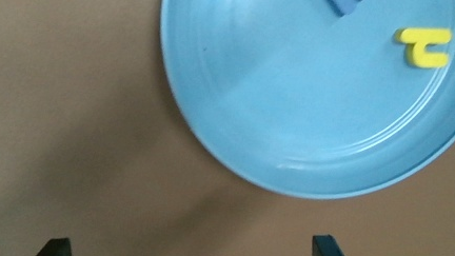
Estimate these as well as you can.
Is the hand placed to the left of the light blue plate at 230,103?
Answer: yes
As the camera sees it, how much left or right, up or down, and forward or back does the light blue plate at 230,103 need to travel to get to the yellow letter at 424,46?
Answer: right by 0.116 metres, up by 0.034 metres, forward by 0.011 metres
